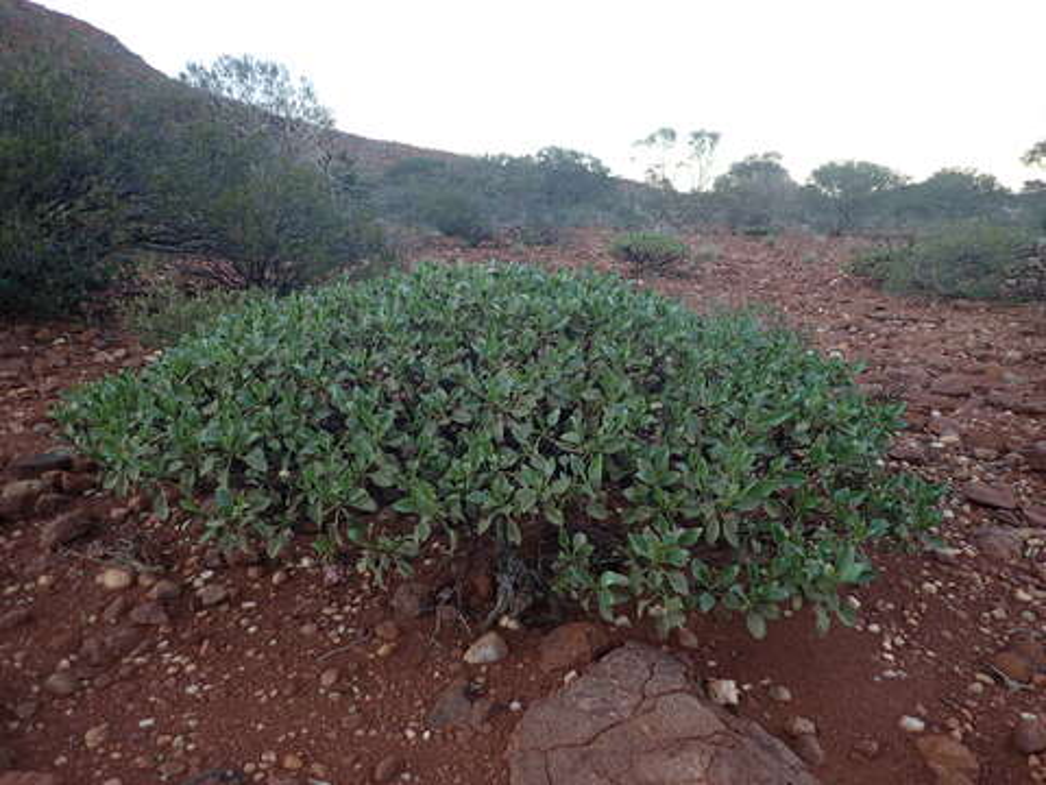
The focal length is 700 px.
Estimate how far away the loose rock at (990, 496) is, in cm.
306.4
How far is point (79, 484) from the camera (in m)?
2.807
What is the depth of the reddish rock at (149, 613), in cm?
218.8
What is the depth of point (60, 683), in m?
1.947
